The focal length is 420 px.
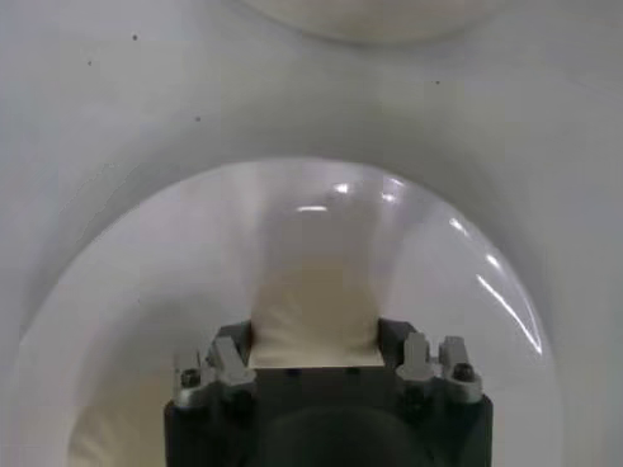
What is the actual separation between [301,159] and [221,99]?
0.220 feet

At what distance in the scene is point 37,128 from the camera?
0.797 feet

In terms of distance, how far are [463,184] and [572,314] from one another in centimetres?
11.9

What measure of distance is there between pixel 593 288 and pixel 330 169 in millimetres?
206

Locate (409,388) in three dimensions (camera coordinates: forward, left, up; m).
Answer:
(0.151, -0.035, -0.057)

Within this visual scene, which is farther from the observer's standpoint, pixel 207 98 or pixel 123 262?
pixel 207 98

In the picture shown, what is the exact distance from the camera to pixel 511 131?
286mm

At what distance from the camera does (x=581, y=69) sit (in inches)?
11.61

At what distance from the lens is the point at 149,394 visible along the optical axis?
0.753 feet

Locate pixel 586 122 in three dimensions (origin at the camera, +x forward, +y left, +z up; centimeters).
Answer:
(29.5, -19.3, 7.8)

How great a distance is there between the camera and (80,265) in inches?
8.74

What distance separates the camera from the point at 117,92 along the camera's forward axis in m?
0.250

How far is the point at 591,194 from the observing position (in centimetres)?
29.4

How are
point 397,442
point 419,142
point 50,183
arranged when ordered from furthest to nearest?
point 419,142 > point 50,183 > point 397,442

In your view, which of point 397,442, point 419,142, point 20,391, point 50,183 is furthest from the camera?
point 419,142

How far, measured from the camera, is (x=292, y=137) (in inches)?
10.41

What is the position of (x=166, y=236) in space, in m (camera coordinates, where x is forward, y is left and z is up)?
(0.235, 0.082, -0.002)

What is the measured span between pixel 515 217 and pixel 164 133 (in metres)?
0.236

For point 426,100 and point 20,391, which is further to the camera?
point 426,100

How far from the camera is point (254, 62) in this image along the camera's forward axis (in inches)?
10.34

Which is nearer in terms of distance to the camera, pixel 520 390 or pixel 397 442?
pixel 397 442

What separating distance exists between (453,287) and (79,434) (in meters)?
0.229

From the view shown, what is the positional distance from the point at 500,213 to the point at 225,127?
190 millimetres
